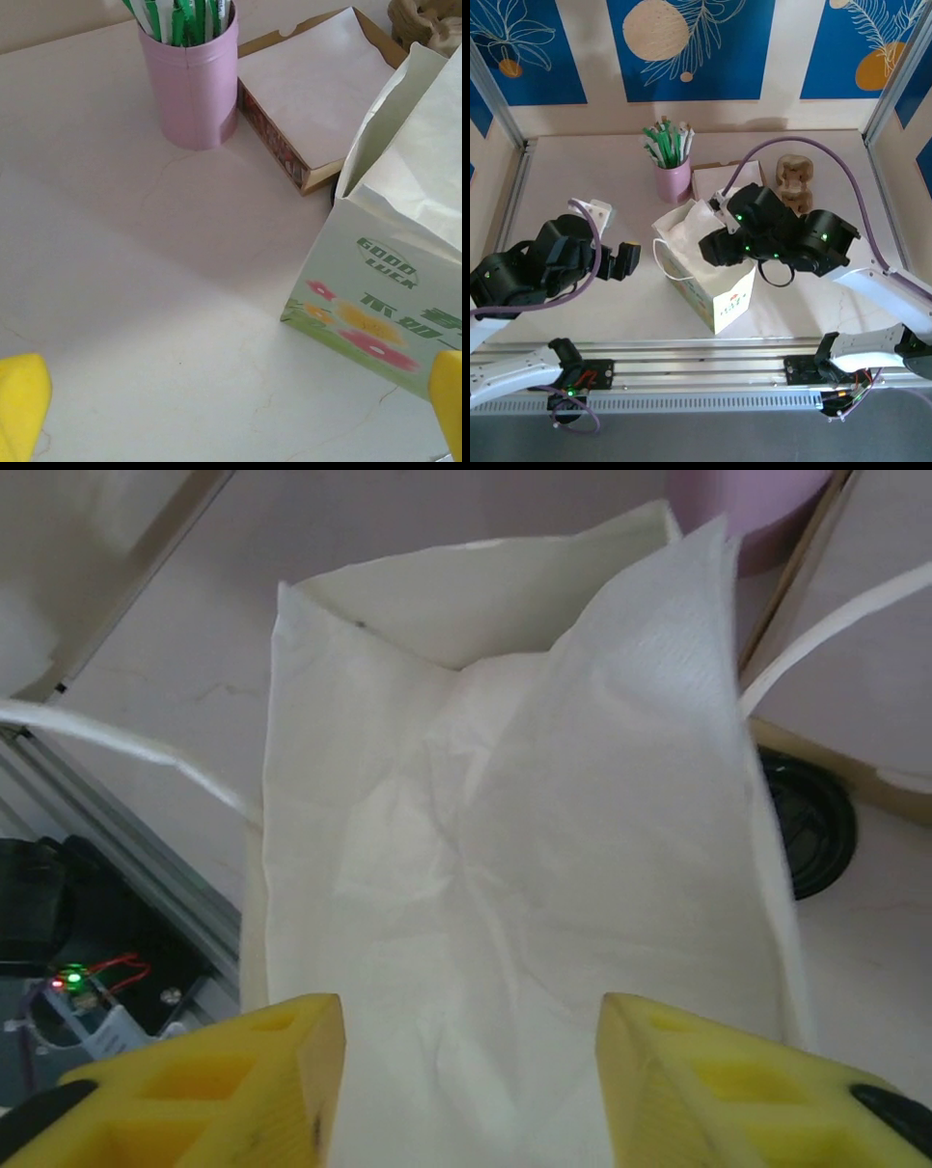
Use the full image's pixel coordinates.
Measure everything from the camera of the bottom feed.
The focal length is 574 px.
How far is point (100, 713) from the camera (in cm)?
54.9
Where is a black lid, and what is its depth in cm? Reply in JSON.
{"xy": [806, 822], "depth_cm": 34.9}
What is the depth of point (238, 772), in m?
0.486
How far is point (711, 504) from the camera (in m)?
0.363
